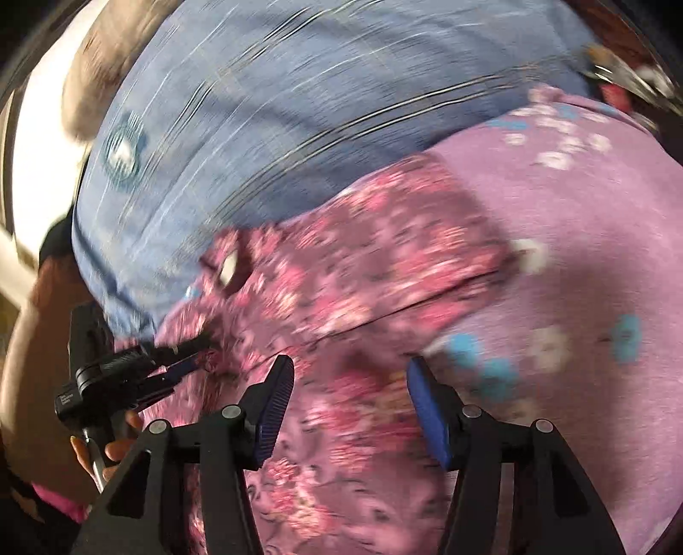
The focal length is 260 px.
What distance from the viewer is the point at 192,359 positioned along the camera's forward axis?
0.186 metres

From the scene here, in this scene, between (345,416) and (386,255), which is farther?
(386,255)

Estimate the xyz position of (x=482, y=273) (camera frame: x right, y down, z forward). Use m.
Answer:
(0.078, -0.010, 0.135)

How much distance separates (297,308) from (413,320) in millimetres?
100

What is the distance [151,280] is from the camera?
0.424 meters

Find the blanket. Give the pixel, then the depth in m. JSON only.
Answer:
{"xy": [299, 107], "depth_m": 0.228}

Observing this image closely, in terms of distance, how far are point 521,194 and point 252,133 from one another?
279 mm

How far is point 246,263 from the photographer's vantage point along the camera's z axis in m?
0.318

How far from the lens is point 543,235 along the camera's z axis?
4.99 inches

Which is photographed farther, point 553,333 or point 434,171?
point 434,171

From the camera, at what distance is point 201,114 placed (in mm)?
241

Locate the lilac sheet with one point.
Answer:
(576, 235)

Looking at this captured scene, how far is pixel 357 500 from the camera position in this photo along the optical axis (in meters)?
0.102

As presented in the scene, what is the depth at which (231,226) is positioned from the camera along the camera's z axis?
0.334 metres

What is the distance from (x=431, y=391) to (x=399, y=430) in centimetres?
4.1

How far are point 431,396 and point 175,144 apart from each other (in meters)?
0.406

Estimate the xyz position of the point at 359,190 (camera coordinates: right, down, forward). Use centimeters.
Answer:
(1.5, -10.3, 26.0)

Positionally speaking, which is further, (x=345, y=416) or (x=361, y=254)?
(x=361, y=254)

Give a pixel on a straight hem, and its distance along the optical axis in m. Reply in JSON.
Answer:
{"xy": [406, 308], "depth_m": 0.153}

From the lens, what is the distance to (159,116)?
24.1 centimetres

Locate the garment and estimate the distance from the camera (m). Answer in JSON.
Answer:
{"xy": [363, 278], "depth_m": 0.186}
